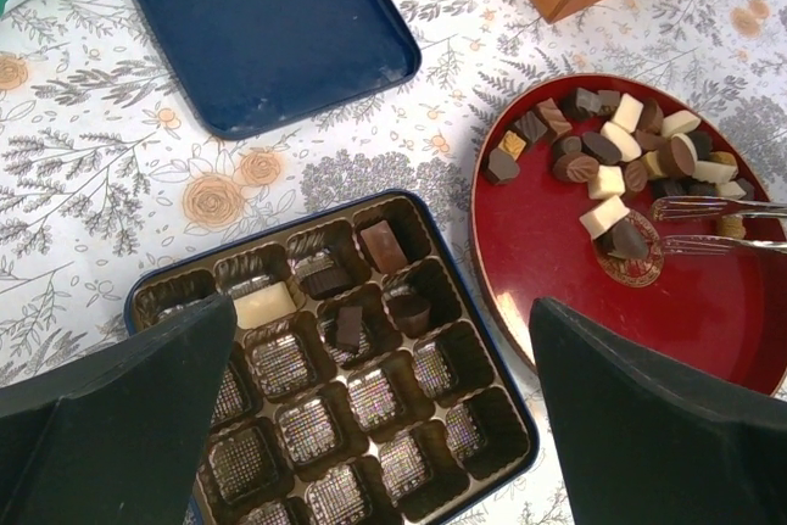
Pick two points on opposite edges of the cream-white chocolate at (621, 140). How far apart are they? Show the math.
Physical size: about 4.0 cm
Edge pixels: (607, 122), (635, 159)
Size in the image = sqrt((635 - 607)^2 + (159 - 122)^2) = 46 px
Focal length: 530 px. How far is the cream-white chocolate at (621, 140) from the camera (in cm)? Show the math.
Depth = focal length * physical size / size in the image = 530 * 4.0 / 46 = 46.1 cm
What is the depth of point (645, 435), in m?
0.084
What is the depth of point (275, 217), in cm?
36.1
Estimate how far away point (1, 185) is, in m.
0.319
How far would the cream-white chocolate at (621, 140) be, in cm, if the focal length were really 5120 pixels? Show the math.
Depth = focal length * physical size / size in the image = 5120 * 4.0 / 46 = 445.2 cm
